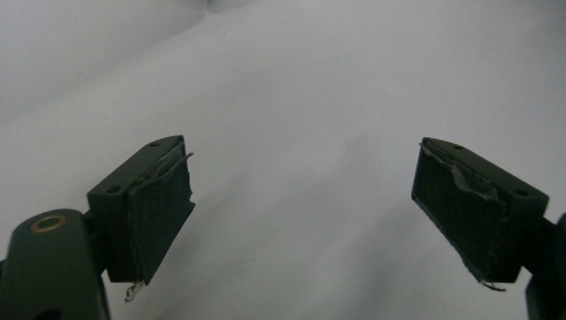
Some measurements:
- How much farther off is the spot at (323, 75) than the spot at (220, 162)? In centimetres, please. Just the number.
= 2.8
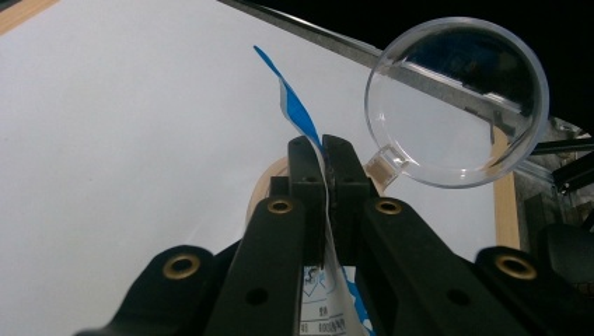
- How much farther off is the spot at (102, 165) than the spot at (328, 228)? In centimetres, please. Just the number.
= 15.0
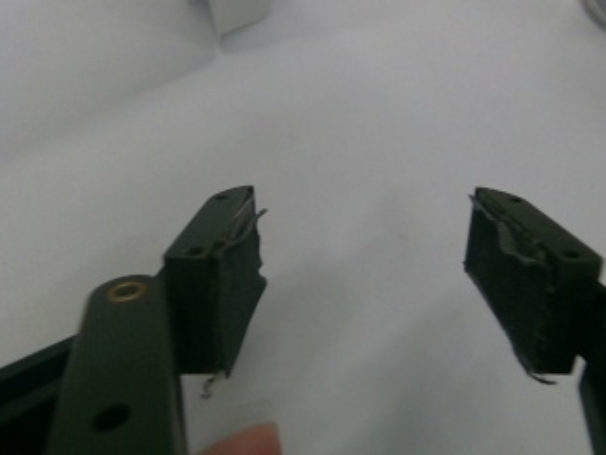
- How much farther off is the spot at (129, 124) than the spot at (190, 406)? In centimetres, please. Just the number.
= 4.6
